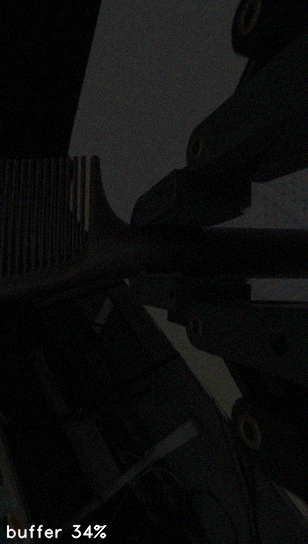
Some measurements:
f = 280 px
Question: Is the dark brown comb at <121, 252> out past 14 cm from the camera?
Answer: no

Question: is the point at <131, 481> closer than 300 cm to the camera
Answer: yes

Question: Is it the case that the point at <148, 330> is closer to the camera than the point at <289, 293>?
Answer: no

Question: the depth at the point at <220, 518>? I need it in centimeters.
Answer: 123.6 cm

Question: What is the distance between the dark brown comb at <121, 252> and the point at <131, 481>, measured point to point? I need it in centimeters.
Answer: 186.4 cm

